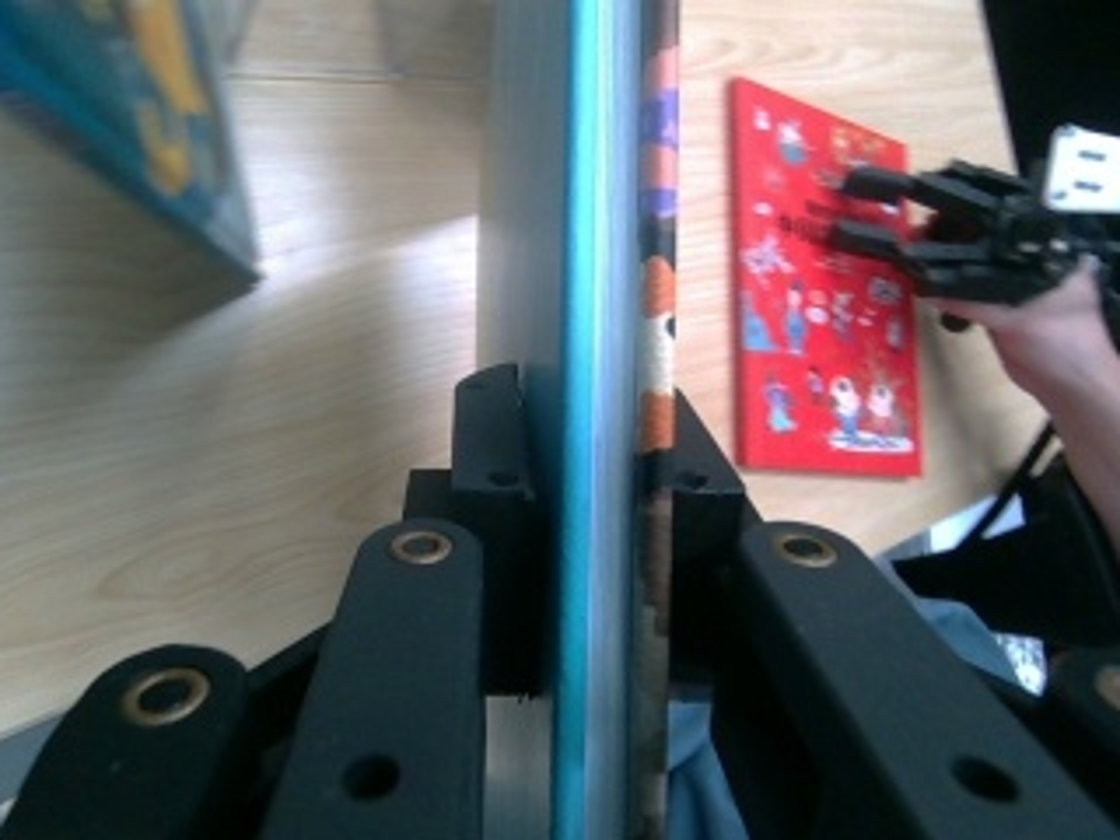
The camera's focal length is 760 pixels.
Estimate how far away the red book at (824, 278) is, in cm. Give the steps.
Actual size ≈ 24.4 cm
Endpoints: (821, 111), (828, 472)
Apparent size = √((828 − 821)² + (472 − 111)²) = 361 px
Distance = focal length × actual size ÷ apparent size = 760 × 24.4 ÷ 361 = 51.4 cm
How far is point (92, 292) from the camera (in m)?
0.29
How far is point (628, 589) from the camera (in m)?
0.07
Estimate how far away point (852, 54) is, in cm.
55.6
